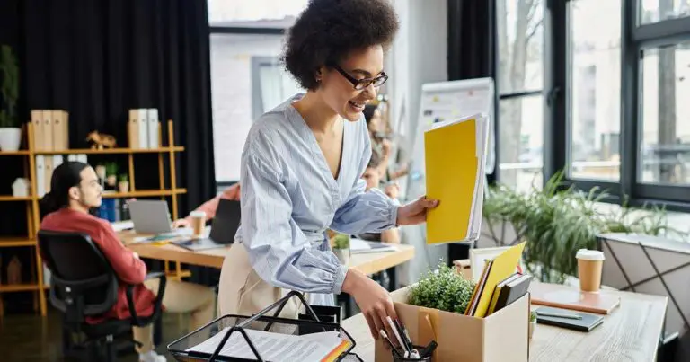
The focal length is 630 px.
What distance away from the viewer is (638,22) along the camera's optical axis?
377 centimetres

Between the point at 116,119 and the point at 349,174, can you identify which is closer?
the point at 349,174

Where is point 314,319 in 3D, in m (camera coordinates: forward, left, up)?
(1.16, 0.06, -0.26)

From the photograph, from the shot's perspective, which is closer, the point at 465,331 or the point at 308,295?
the point at 465,331

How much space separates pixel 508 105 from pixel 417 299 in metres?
4.13

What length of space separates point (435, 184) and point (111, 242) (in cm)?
219

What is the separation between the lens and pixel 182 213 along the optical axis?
5852 millimetres

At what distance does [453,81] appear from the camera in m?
5.30

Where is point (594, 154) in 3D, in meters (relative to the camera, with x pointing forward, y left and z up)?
(4.21, -1.67, 0.18)

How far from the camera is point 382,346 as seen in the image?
4.03 feet

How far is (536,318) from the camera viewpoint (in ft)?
5.35

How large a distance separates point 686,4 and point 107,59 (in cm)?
458

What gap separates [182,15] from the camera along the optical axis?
5762 millimetres

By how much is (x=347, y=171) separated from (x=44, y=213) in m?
4.74

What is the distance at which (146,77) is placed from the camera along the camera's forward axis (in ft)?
18.7

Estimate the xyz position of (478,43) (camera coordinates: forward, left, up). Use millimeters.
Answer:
(5156, -1095, 1128)

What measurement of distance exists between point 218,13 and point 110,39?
3.31 ft

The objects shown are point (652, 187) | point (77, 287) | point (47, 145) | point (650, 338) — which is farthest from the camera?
point (47, 145)

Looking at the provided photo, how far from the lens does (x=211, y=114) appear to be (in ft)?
19.2

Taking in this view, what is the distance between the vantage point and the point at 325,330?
113 centimetres

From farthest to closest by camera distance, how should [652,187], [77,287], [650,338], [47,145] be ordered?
[47,145] → [652,187] → [77,287] → [650,338]

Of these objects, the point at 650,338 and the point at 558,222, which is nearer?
the point at 650,338

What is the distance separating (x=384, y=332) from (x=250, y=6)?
5.32 m
